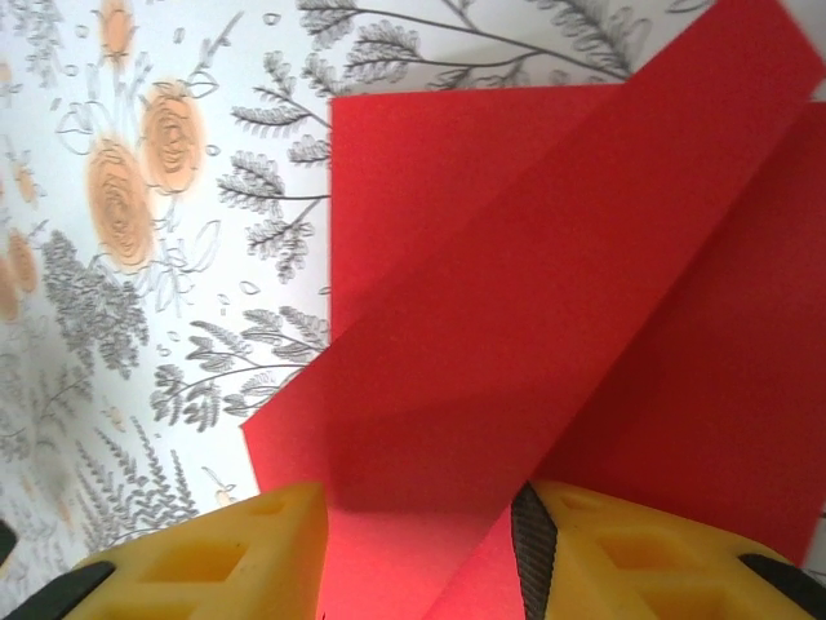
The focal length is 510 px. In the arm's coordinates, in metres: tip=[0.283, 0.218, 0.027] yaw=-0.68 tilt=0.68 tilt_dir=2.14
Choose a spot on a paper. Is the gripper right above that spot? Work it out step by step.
Paper: at (542, 297)
Where the gripper would land: (426, 498)
Error right in the picture ≈ 0.018 m
Error up in the picture ≈ 0.039 m
Picture right, in the arm's axes = (cos(yaw), sin(yaw)) = (cos(-0.68), sin(-0.68)) = (0.778, -0.629)
Picture up, in the arm's axes = (-sin(yaw), cos(yaw)) = (0.629, 0.778)
Move = error right × picture right + error up × picture up = 0.018 × (0.778, -0.629) + 0.039 × (0.629, 0.778) = (0.039, 0.019) m
New position = tip + move = (0.283, 0.218) + (0.039, 0.019) = (0.322, 0.237) m
Length of the move = √(0.039² + 0.019²) = 0.043 m
Lined up (within 0.02 m)? 0.043 ≥ 0.02, so no
